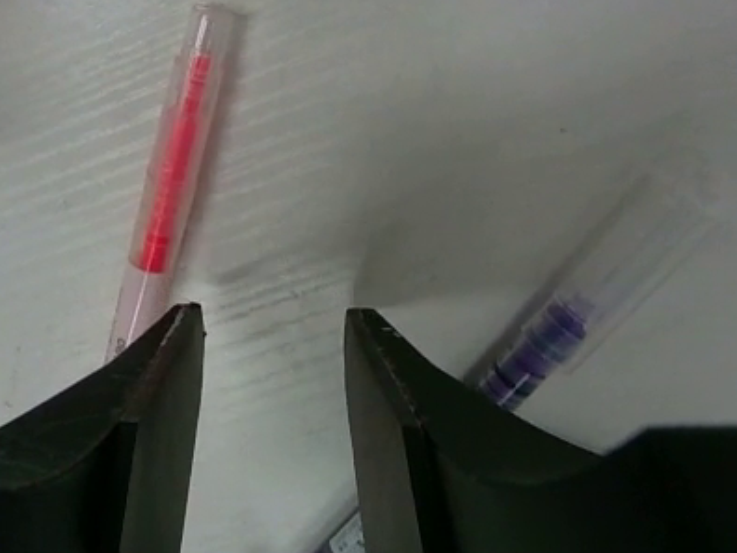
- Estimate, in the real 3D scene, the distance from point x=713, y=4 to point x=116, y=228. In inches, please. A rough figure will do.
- 5 in
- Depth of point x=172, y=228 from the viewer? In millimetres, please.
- 148 mm
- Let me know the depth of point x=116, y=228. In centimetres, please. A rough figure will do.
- 15 cm
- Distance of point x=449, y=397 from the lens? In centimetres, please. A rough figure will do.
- 10 cm
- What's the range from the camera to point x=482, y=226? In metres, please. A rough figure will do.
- 0.15 m
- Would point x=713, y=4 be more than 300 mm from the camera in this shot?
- no
